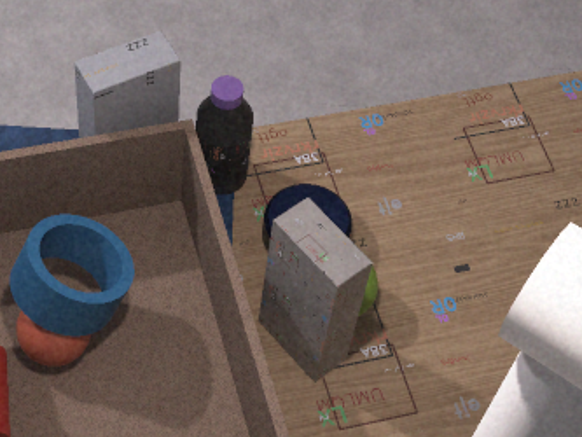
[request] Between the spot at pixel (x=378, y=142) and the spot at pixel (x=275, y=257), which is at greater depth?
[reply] the spot at pixel (x=378, y=142)
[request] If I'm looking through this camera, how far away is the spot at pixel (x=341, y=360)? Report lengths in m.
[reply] 1.23m
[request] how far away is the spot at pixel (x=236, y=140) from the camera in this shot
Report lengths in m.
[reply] 1.26m
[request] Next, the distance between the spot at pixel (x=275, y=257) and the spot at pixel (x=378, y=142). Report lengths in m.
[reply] 0.28m
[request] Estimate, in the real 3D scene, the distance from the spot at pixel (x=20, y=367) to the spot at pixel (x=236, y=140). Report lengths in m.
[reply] 0.29m
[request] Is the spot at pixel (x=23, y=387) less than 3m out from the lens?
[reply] yep
